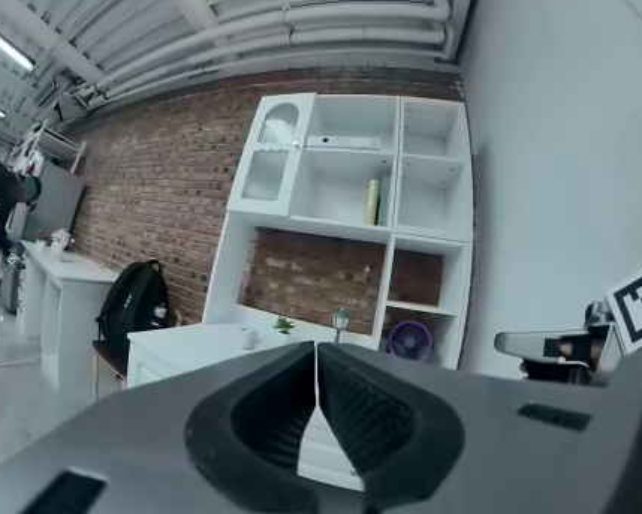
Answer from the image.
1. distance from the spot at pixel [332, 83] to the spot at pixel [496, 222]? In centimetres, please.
~138.4 cm
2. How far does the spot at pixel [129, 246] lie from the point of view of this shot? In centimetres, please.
It's 152.6 cm away.
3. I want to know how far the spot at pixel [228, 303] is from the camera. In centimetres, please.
Around 110.0 cm.
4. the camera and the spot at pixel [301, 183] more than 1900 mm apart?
no
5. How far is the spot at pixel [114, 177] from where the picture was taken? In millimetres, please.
Its depth is about 1715 mm.
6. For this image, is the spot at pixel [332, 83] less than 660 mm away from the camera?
no
